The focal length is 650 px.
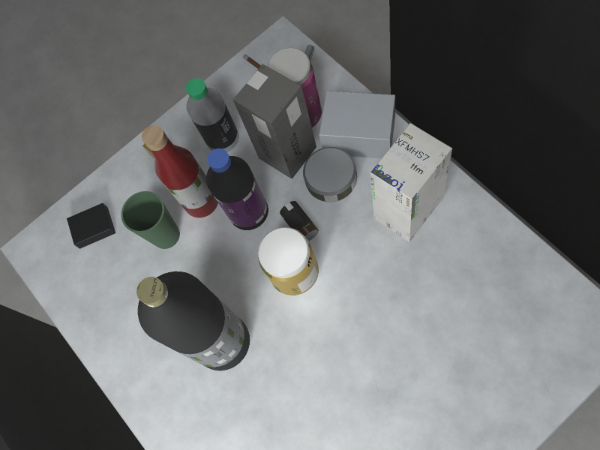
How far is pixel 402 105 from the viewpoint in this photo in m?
1.78

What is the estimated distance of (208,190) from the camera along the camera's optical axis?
101.9cm

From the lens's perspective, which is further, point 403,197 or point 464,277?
point 464,277

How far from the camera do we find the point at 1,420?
34.56 inches

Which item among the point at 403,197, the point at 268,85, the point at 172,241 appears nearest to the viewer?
the point at 403,197

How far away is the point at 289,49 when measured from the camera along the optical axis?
980mm

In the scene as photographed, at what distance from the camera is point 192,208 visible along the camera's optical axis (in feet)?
3.38

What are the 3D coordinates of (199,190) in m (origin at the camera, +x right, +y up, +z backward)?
(-0.153, 0.052, -0.989)

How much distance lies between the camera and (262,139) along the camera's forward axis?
0.98 metres

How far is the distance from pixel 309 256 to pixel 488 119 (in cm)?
72.9

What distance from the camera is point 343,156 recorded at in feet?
3.38

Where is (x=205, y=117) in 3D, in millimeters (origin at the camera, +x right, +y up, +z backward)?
(-146, 165, -994)

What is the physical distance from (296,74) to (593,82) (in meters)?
0.51

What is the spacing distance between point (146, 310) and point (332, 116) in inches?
17.86

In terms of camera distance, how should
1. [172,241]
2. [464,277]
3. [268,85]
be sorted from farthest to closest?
[172,241] > [464,277] > [268,85]

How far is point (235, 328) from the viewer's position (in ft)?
2.94

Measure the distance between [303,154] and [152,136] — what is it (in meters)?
0.28

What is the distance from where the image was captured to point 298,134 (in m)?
0.99

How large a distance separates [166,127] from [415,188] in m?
0.50

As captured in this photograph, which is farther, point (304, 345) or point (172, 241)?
point (172, 241)

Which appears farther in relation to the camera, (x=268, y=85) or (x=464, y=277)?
(x=464, y=277)

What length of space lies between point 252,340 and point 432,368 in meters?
0.27

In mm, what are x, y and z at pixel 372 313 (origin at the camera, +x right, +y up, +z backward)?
(109, -133, -972)
